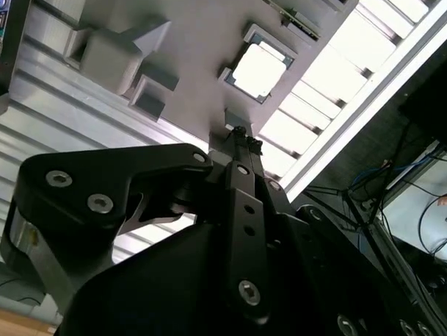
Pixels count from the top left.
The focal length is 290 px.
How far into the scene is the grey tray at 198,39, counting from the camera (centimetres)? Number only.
28.9
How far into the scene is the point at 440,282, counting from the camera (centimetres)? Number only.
169.0
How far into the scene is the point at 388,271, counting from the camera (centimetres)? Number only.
102.3
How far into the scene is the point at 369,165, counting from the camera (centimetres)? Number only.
137.0
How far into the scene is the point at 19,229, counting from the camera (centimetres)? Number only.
7.4
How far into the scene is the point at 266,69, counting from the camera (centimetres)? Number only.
29.0
